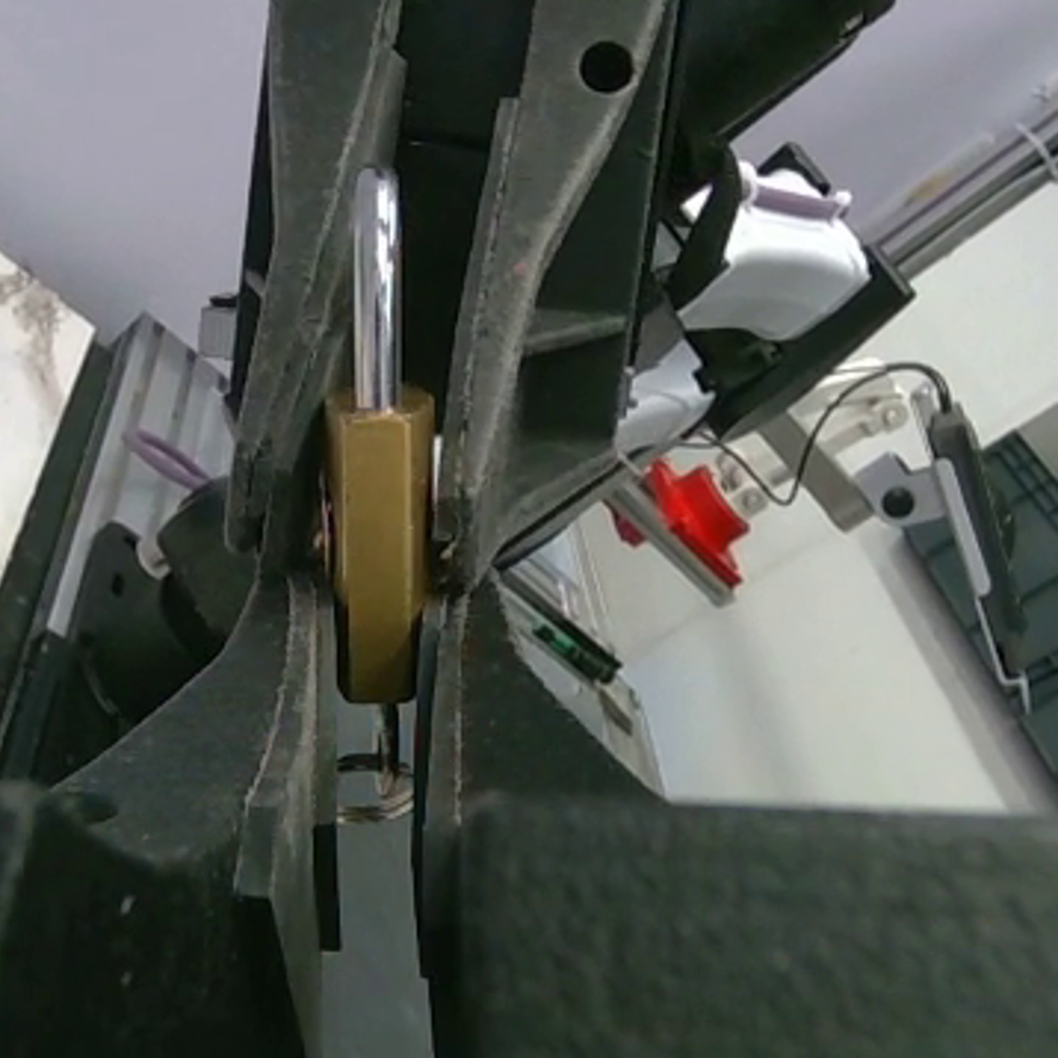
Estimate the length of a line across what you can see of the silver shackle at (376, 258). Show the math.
Real size ~ 2.7 cm
Edges: (376, 169), (376, 409)
Size in the image = 409 - 169 = 240 px
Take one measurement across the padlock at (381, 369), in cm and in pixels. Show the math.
Real size ~ 5.7 cm
Edges: (381, 169), (381, 701)
Size in the image = 701 - 169 = 532 px
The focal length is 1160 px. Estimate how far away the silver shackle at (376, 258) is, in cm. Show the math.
Distance from the camera = focal length * real size / size in the image = 1160 * 2.7 / 240 = 13.1 cm
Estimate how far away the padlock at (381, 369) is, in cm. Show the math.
Distance from the camera = focal length * real size / size in the image = 1160 * 5.7 / 532 = 12.4 cm
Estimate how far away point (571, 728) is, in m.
0.090
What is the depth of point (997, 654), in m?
0.654
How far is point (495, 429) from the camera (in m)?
0.132
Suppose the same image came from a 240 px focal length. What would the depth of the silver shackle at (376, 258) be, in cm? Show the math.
Distance from the camera = focal length * real size / size in the image = 240 * 2.7 / 240 = 2.7 cm
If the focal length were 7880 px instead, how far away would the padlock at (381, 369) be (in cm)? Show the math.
Distance from the camera = focal length * real size / size in the image = 7880 * 5.7 / 532 = 84.4 cm
